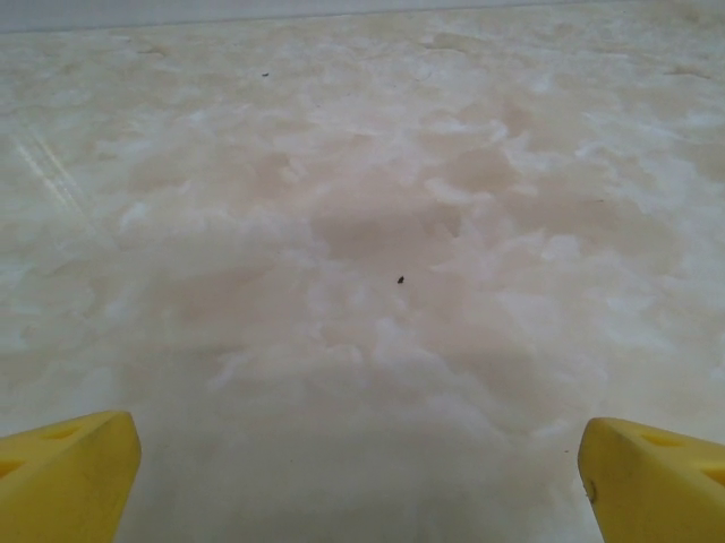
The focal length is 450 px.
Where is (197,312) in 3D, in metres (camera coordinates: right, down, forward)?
(-0.065, 0.016, 0.185)

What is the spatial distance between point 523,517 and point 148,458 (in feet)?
0.404

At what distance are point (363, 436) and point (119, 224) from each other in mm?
158

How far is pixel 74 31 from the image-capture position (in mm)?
355

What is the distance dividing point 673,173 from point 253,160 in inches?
8.79

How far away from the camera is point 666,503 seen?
0.069 metres

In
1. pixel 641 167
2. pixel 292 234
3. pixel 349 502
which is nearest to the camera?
pixel 349 502

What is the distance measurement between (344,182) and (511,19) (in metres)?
0.226

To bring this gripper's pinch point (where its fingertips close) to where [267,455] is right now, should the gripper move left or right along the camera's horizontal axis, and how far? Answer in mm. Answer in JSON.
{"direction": "left", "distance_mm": 30}

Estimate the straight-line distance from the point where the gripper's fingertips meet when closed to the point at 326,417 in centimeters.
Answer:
6.5

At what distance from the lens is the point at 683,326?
0.175m

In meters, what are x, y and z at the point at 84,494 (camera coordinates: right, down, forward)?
(-0.048, 0.039, 0.078)

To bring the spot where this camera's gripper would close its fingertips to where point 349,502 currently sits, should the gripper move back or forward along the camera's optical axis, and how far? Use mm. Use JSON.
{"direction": "forward", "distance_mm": 46}

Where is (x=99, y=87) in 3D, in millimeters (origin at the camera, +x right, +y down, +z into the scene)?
(-174, -128, 299)

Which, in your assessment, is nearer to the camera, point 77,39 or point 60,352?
point 60,352

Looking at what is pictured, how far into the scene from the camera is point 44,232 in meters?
0.217

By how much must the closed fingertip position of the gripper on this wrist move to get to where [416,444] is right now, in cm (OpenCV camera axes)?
(2.0, 2.3, 5.6)

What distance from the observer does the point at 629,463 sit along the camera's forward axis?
7.8cm

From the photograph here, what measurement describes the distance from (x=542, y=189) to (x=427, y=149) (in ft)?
0.211

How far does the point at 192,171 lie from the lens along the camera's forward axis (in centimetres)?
24.2

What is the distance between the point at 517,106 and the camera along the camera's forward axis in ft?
0.888

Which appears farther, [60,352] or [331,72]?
[331,72]

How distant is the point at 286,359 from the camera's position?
17.1 centimetres

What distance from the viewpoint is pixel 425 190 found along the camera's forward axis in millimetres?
227

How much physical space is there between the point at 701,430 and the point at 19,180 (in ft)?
1.090

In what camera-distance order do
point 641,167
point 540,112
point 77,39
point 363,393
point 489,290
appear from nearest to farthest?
1. point 363,393
2. point 489,290
3. point 641,167
4. point 540,112
5. point 77,39

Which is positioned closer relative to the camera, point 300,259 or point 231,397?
point 231,397
